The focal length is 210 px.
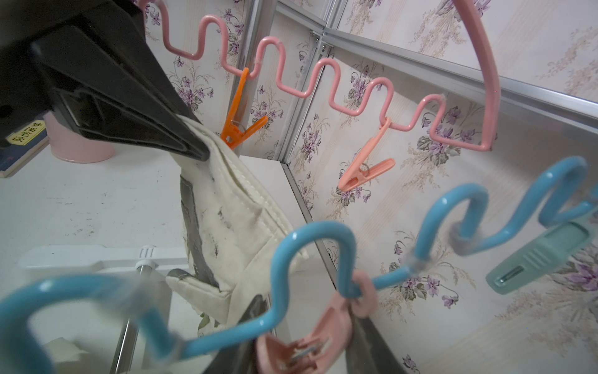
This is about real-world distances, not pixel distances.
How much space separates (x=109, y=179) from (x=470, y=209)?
549 mm

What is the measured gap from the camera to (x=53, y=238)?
0.982 ft

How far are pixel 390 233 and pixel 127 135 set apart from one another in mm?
404

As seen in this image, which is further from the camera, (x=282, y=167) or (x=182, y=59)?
(x=282, y=167)

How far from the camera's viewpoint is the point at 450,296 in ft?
1.053

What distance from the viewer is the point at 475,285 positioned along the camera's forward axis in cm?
29.8

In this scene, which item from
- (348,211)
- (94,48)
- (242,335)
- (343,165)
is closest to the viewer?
(242,335)

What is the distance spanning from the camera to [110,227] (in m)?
0.342

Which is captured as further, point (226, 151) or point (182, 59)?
point (182, 59)

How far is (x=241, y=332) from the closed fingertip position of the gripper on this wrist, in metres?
0.033

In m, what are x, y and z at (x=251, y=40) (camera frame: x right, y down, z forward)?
(-0.043, -0.117, 0.181)

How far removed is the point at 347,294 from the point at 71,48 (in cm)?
15.3

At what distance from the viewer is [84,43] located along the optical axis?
96 mm

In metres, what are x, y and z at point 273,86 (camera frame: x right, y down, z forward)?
(-0.085, -0.287, 0.648)

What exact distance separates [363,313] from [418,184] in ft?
1.111

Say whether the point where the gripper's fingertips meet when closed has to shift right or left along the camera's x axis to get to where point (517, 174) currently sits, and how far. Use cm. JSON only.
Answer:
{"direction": "right", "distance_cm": 27.9}

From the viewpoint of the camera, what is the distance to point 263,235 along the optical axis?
0.434 ft

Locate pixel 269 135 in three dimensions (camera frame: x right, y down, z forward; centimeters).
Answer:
(-10.9, -16.5, 73.6)

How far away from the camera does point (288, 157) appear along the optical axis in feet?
2.492

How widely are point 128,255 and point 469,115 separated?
0.517 meters

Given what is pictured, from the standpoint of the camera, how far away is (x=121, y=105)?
11.1cm

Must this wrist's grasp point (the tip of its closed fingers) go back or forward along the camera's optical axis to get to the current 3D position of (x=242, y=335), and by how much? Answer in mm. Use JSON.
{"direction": "back", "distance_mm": 26}

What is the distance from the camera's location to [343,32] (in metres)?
0.494

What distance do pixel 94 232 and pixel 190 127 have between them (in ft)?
1.111

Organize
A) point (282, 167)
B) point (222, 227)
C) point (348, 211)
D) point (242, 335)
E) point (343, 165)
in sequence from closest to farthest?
point (242, 335)
point (222, 227)
point (348, 211)
point (343, 165)
point (282, 167)

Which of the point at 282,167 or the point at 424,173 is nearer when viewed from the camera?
the point at 424,173

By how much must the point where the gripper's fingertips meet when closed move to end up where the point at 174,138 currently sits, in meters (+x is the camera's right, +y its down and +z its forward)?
(-0.078, -0.078, 0.034)
